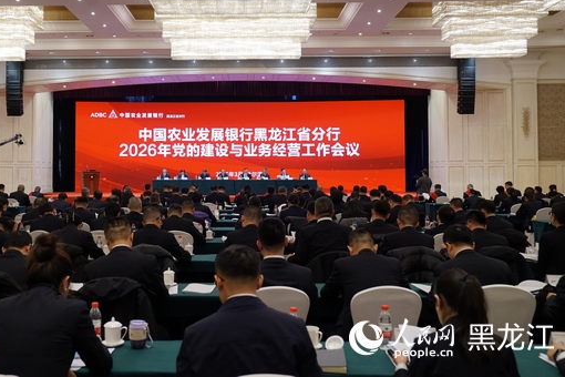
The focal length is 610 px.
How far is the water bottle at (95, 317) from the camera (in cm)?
284.0
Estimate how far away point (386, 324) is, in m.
2.962
